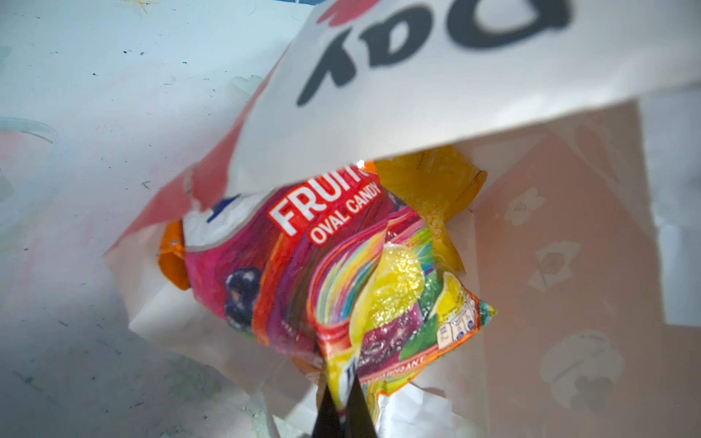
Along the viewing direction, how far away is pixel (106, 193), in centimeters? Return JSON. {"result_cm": 17.0}
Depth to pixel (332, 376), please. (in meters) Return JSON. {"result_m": 0.073}
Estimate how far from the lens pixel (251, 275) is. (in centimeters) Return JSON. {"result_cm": 8.0}
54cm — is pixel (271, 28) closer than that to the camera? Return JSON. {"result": true}
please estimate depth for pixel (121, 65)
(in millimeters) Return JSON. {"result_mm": 212}
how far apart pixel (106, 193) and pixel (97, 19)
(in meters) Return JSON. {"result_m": 0.173}
